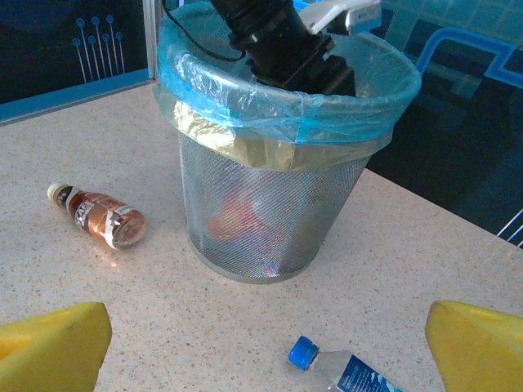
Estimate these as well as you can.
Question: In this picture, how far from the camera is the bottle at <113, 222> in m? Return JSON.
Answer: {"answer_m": 0.402}

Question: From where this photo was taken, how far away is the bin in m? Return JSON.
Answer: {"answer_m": 0.257}

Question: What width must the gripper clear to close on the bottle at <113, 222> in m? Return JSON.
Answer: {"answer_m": 0.054}

